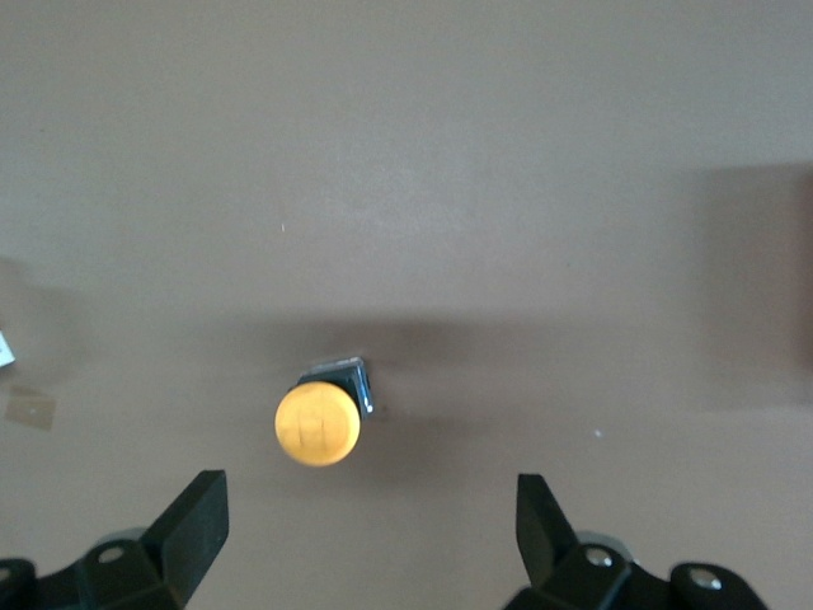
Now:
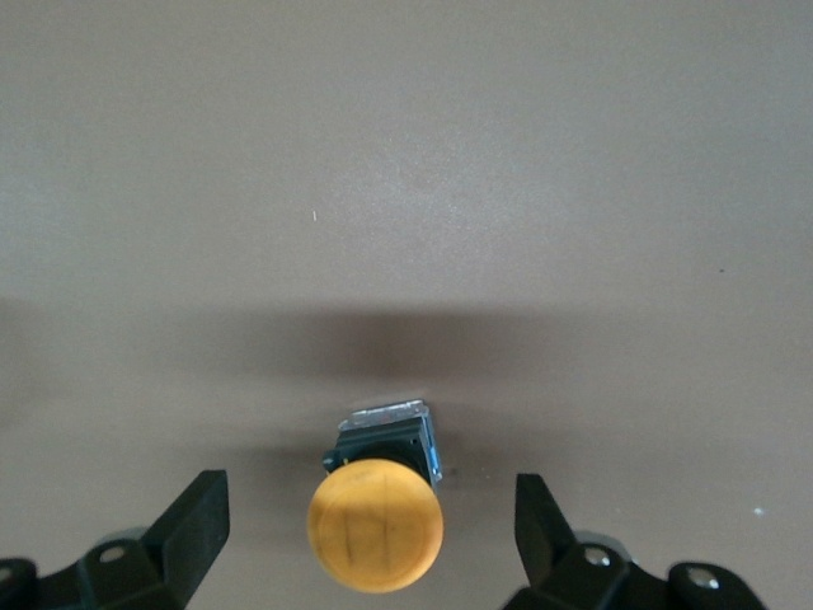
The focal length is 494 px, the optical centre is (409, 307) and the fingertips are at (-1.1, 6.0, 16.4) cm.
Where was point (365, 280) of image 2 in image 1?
[319, 273]
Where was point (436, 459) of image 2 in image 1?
[368, 396]
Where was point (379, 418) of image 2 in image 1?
[328, 368]
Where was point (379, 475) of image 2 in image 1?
[319, 390]
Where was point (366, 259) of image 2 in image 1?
[320, 259]
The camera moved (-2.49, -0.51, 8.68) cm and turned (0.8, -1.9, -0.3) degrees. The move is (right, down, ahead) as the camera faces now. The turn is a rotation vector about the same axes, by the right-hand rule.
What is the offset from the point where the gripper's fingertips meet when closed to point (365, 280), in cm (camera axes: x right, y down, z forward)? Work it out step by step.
Match in image 1: (319, 273)
Lens distortion: small
Corrected for the turn = (319, 273) rotated by (-0.8, 1.9, 0.3) degrees = (336, 280)
Parallax in x = 336 − 365 = -29 px
Pixels from centre = 336 − 409 = -73 px
Depth = (focal length × move right − pixels from centre × move ahead) ÷ parallax = (494 × (-2.49) − (-73) × 8.68) ÷ (-29) = (-1230.06 − (-633.64)) ÷ (-29) = -596.42 ÷ (-29) = 20.6 cm
Right of the camera = (x − centre x) × depth ÷ focal length = (365 − 409) × 20.6 ÷ 494 = -1.8 cm
Down from the camera = (y − centre y) × depth ÷ focal length = (280 − 307) × 20.6 ÷ 494 = -1.1 cm
From the fingertips = (right, down, depth) − fingertips = (-1.8, -1.1, 20.6) − (-1.1, 6.0, 16.4) = (-0.7, -7.1, 4.2) cm
Between the fingers? no
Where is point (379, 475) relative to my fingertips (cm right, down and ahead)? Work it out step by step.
Match in image 1: (319, 390)
Lens distortion: small
Corrected for the turn = (319, 390) rotated by (-0.8, 1.9, 0.3) degrees = (335, 396)
Parallax in y = 396 − 475 = -79 px
Pixels from centre = 396 − 307 = 89 px
Depth = (focal length × move down − pixels from centre × move ahead) ÷ parallax = (494 × (-0.51) − 89 × 8.68) ÷ (-79) = (-251.94 − 772.52) ÷ (-79) = -1024.46 ÷ (-79) = 13.0 cm
Right of the camera = (x − centre x) × depth ÷ focal length = (379 − 409) × 13.0 ÷ 494 = -0.8 cm
Down from the camera = (y − centre y) × depth ÷ focal length = (475 − 307) × 13.0 ÷ 494 = 4.4 cm
From the fingertips = (right, down, depth) − fingertips = (-0.8, 4.4, 13.0) − (-1.1, 6.0, 16.4) = (0.3, -1.6, -3.4) cm
Between the fingers? no
